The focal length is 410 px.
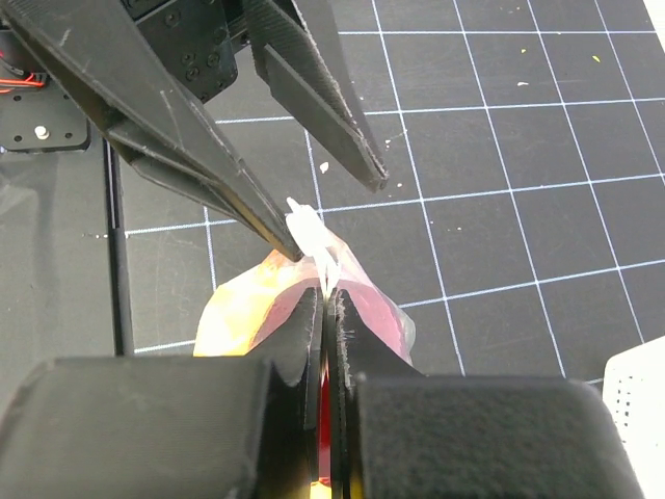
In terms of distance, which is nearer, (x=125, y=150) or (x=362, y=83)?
(x=125, y=150)

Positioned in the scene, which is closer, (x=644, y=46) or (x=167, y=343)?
(x=167, y=343)

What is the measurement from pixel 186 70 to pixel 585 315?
444 millimetres

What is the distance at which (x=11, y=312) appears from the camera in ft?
1.07

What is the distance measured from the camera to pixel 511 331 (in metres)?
0.41

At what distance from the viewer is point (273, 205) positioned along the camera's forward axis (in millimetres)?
141

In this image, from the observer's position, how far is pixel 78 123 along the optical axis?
36.7cm

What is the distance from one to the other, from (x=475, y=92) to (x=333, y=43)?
0.39 meters

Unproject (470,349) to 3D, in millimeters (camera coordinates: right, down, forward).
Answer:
(132, 98, 394)

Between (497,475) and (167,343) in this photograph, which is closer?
(497,475)

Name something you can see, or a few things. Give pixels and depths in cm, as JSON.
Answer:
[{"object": "zipper", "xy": [330, 272], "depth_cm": 14.0}]

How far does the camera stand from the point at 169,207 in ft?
1.23

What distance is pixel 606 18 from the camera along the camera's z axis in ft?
1.78

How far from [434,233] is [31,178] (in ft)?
1.24

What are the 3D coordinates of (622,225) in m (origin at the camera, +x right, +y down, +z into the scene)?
(0.334, -0.028, 0.465)

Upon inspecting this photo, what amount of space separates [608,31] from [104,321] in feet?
2.26

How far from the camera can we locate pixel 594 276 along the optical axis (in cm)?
44.1

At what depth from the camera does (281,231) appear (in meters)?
0.14
